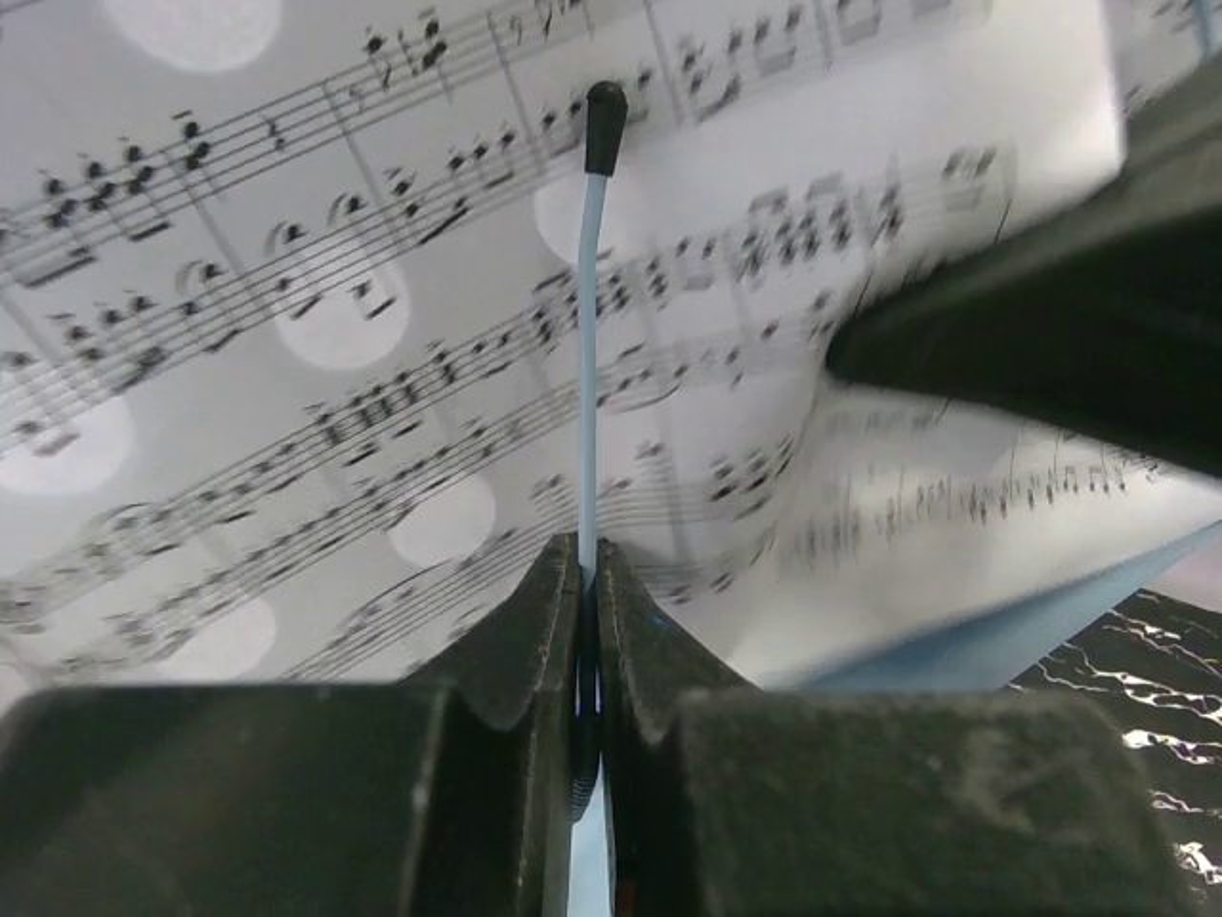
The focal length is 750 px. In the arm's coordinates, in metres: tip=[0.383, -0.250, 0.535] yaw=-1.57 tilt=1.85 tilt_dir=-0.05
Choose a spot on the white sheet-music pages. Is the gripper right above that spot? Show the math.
White sheet-music pages: at (346, 327)
Where the gripper would land: (587, 555)
Gap right in the picture ≈ -0.025 m
Gap up in the picture ≈ -0.011 m, ignoring height (the point only appears above the landing spot because of the viewpoint)
Picture right, in the arm's axes = (cos(yaw), sin(yaw)) = (cos(-1.57), sin(-1.57)) = (0.001, -1.000)
Picture up, in the arm's axes = (-sin(yaw), cos(yaw)) = (1.000, 0.001)
Move = gap right × picture right + gap up × picture up = -0.025 × (0.001, -1.000) + (-0.011) × (1.000, 0.001) = (-0.011, 0.025) m
Target = tip + move = (0.383, -0.250) + (-0.011, 0.025) = (0.372, -0.225) m
Distance to move = √((-0.011)² + 0.025²) = 0.027 m
Lined up (within 0.02 m)? 0.027 ≥ 0.02, so no
